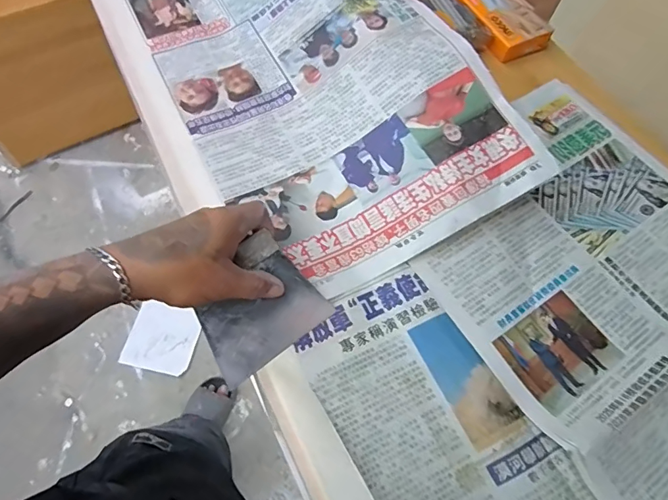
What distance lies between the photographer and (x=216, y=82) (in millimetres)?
516

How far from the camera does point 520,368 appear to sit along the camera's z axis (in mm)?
403

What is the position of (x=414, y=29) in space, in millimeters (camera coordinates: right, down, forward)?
(85, -235, 481)

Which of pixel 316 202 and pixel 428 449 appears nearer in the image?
pixel 428 449

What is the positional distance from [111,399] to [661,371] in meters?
1.30

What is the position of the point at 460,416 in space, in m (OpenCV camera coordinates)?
(0.103, 0.136, 0.377)

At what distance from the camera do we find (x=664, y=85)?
1.35m

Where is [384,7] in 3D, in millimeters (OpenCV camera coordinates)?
(56, -272, 502)

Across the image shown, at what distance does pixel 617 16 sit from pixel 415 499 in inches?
62.83

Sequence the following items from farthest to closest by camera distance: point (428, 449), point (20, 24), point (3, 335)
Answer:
1. point (20, 24)
2. point (428, 449)
3. point (3, 335)

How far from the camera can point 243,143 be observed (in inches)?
19.02

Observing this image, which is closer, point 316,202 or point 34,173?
point 316,202

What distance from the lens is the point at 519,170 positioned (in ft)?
1.44

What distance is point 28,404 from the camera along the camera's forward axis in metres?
1.24

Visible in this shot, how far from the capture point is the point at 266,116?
49.9cm

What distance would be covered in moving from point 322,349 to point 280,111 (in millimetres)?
272

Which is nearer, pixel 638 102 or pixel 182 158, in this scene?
pixel 182 158

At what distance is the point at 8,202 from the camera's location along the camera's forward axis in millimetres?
1510

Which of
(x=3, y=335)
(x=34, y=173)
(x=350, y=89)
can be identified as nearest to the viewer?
(x=3, y=335)

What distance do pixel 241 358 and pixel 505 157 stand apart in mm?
311

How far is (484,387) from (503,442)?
43 millimetres

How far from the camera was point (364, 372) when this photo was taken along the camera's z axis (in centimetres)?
38.8

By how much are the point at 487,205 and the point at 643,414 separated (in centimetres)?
21.0
